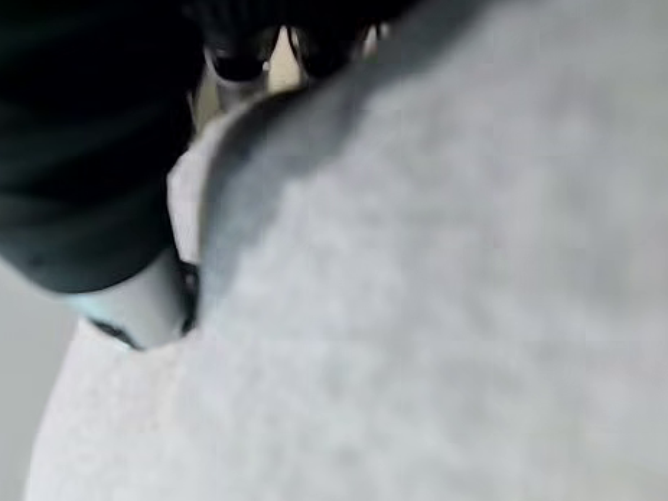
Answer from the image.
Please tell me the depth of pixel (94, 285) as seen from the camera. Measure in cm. Approximately 6.6 cm
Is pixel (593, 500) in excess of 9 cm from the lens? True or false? False
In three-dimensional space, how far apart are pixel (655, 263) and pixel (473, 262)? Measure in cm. Approximately 1.4 cm
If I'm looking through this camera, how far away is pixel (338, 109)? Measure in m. Approximately 0.065 m
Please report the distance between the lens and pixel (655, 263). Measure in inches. Approximately 1.5 in
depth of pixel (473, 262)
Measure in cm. Approximately 4.8 cm
